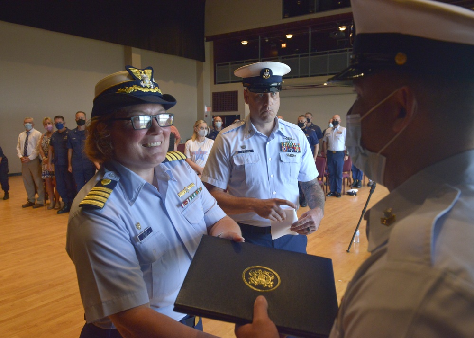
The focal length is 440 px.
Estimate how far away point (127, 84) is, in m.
1.334
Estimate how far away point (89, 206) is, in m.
1.198
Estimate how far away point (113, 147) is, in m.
1.371
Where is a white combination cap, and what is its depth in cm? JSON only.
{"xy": [263, 76], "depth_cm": 192.0}
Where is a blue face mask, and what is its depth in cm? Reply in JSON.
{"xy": [362, 153], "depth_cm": 97.5}
